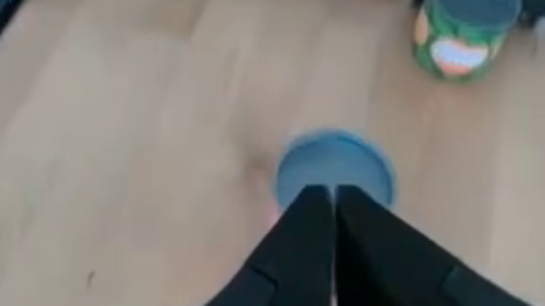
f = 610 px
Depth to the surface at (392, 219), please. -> 9.1 cm
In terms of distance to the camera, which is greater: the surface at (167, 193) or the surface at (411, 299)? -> The surface at (167, 193)
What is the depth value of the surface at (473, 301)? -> 6.7 cm
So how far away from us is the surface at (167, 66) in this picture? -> 44.6 cm
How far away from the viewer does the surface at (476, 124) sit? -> 42.8 cm
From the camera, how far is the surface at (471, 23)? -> 40.2 cm
